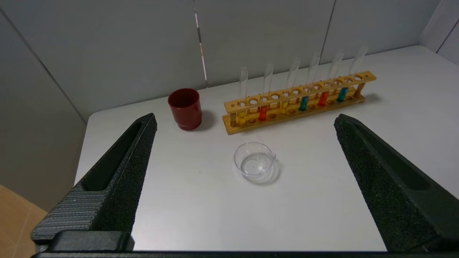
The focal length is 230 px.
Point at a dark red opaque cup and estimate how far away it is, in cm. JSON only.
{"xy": [184, 98], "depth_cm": 62.7}
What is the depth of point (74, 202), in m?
0.07
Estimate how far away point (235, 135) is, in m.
0.60
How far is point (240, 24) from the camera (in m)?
0.63
